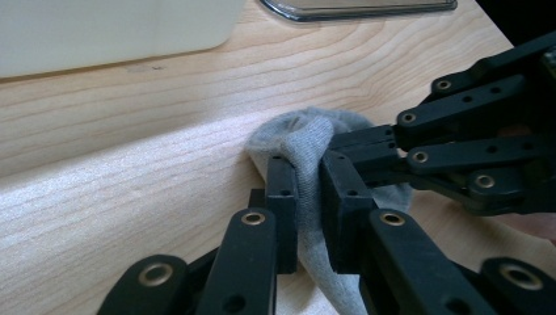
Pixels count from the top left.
* **point (283, 219) observed depth:** 84 mm
* **point (416, 155) observed depth:** 152 mm
* **point (466, 129) observed depth:** 164 mm
* **point (432, 108) observed depth:** 165 mm
* **point (442, 108) observed depth:** 162 mm
* **point (412, 250) observed depth:** 62 mm
